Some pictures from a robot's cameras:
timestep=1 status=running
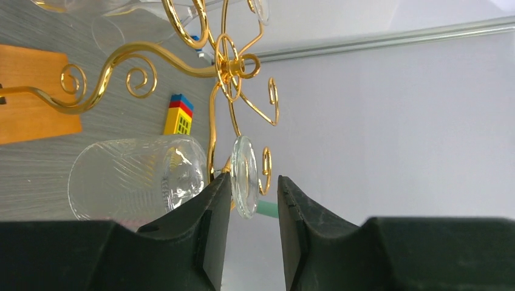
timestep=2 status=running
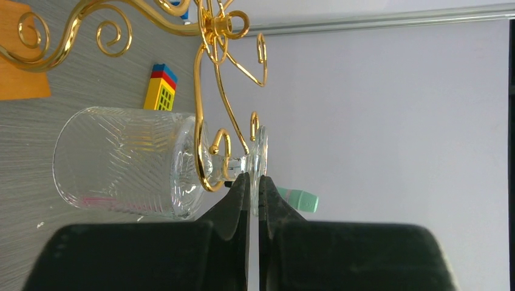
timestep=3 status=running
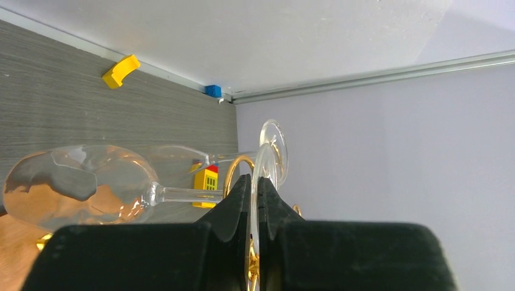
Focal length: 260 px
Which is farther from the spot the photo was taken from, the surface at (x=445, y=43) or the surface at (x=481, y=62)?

The surface at (x=481, y=62).

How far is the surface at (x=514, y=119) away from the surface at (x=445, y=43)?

12.5 in.

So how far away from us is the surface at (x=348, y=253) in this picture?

1.2 in.

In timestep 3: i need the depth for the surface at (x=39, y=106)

14.4 in.

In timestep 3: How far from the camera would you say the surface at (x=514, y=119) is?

27.7 in.

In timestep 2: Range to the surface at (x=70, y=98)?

16.8 in.

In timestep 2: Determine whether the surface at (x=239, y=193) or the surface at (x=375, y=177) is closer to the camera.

The surface at (x=239, y=193).

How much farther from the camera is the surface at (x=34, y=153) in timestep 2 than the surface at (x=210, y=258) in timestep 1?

11.4 in.

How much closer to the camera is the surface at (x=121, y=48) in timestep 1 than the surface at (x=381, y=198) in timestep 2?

21.4 in.

